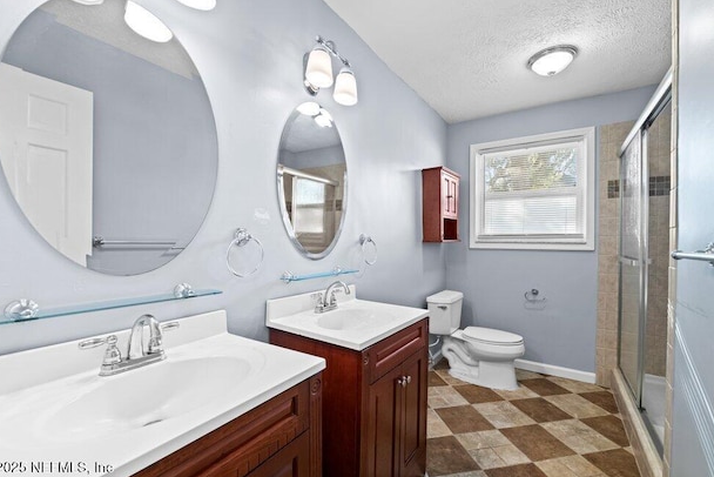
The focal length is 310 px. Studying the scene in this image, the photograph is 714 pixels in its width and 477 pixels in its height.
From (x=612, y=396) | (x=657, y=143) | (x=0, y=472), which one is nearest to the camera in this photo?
(x=0, y=472)

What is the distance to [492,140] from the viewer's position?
3.09 m

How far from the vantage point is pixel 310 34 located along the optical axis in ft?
5.34

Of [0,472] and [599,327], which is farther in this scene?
[599,327]

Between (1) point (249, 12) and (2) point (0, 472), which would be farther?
(1) point (249, 12)

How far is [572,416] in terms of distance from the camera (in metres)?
2.13

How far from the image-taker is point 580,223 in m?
2.72

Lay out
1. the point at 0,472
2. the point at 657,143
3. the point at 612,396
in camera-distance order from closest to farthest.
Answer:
the point at 0,472 → the point at 657,143 → the point at 612,396

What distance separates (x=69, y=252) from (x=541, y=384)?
3177mm

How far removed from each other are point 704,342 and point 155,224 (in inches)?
67.5

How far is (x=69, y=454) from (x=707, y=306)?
5.01 ft

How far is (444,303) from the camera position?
106 inches

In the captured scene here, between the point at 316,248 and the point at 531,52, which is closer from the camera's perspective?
the point at 316,248

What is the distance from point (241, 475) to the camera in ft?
2.29

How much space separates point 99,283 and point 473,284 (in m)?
3.01

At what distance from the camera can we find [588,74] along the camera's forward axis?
2348 millimetres

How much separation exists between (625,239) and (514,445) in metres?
1.78

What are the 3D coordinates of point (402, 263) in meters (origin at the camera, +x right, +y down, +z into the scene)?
(0.37, 0.20, 2.48)

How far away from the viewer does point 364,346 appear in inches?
44.3

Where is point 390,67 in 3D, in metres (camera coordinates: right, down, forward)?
(0.26, -1.31, 2.35)

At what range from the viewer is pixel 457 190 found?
307 cm

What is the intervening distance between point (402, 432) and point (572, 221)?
2.45 meters

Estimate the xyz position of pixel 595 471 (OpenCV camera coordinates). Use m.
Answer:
(1.27, 1.24, 1.62)
